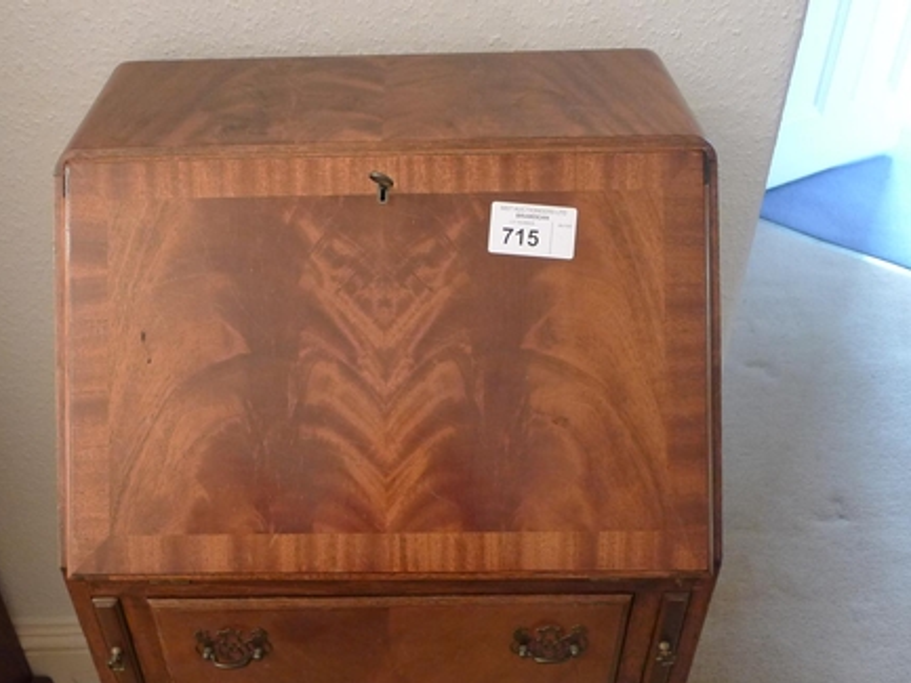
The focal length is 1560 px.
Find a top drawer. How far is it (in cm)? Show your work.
Location: (390, 646)
Endpoints: (163, 646), (621, 642)
Apparent size = √((621 - 163)² + (646 - 642)²) = 458 px
True size ≈ 40.1 cm
Distance = focal length · true size / apparent size = 1560 · 40.1 / 458 = 136.6 cm
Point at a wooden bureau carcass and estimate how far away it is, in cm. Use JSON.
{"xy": [392, 492], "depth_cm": 129.4}
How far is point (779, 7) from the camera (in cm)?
147.5
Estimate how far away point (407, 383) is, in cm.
129.8
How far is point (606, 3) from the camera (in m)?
1.485
